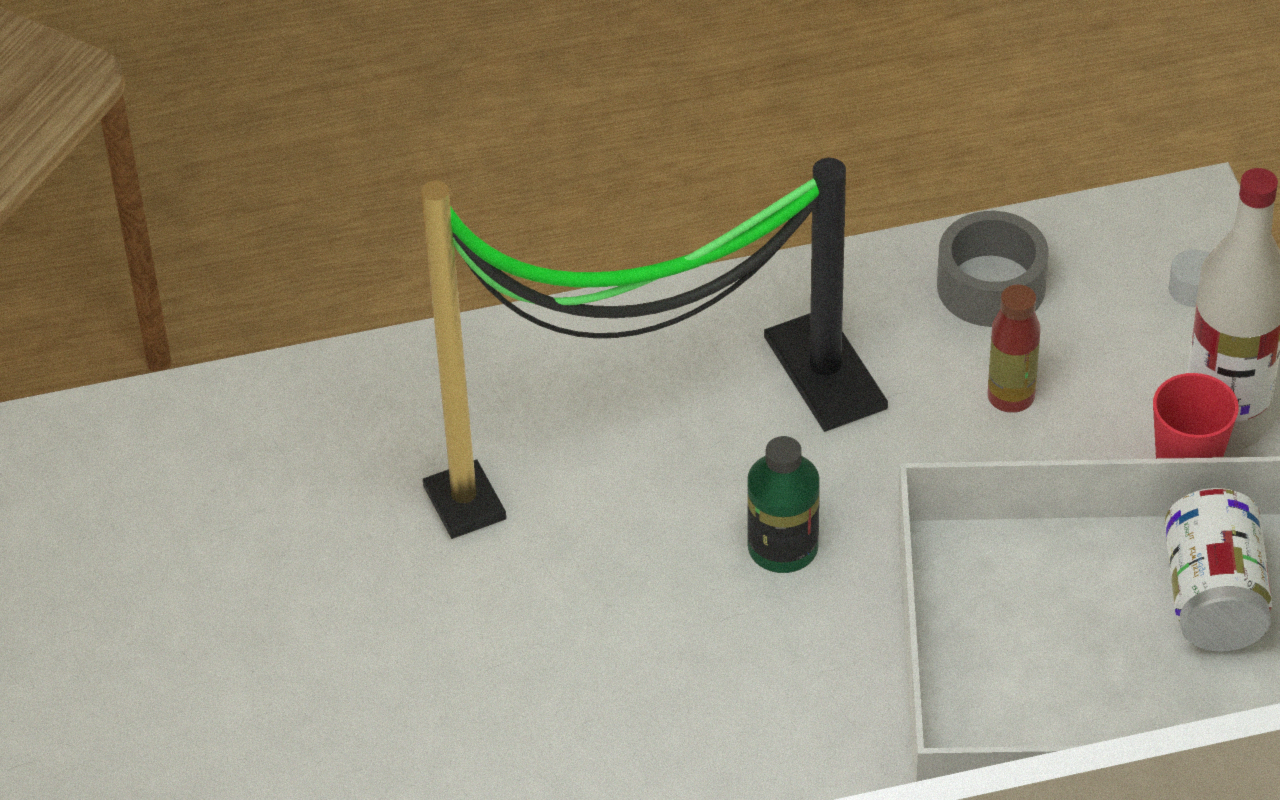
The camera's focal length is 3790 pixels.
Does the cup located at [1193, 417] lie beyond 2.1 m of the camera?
yes
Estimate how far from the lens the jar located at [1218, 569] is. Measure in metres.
3.13 m
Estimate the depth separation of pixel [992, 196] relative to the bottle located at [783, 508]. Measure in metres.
1.24 m
